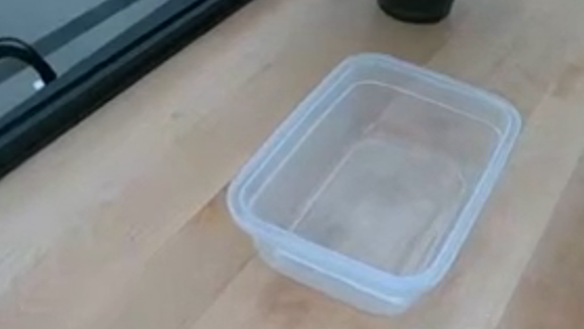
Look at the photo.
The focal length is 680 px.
Tell me the distance from the viewpoint to point (61, 45). Measure in centimetres. Digits only.
214.3
Let me know whether point (233, 275) is farther from the camera than 70 centimeters. Write 1 for yes and 0 for no.
0
Would you say point (149, 149) lies more than 30 centimeters from where the camera is? Write 1 for yes and 0 for no.
1
What's the range from the camera to point (233, 170)? Measure in centimetres. Digits only.
44.2
Depth to point (530, 22), please. Measure in centimetres. Digits only.
59.1
